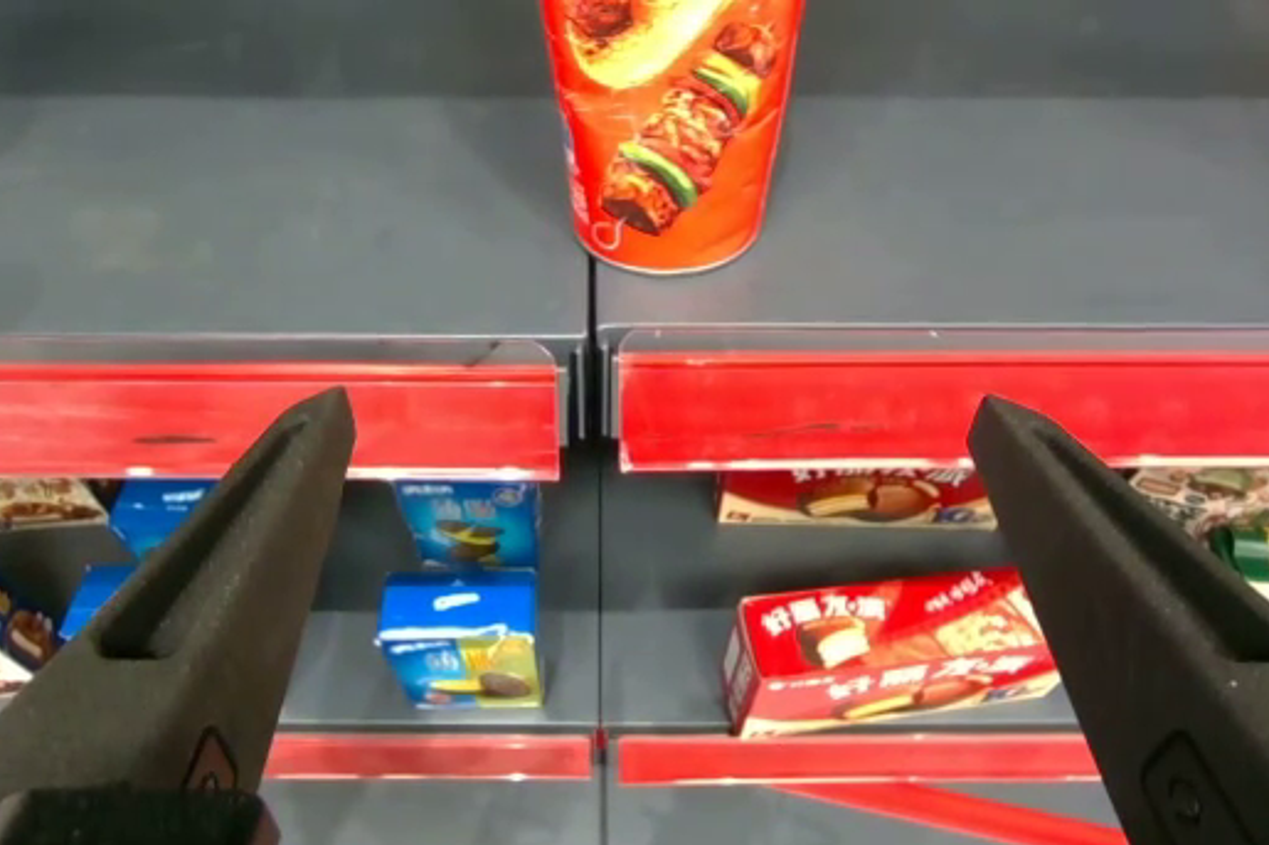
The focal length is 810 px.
- What gripper opening do I need for the blue box seen at 457,619? Give it in millimetres.
- 88 millimeters, roughly.
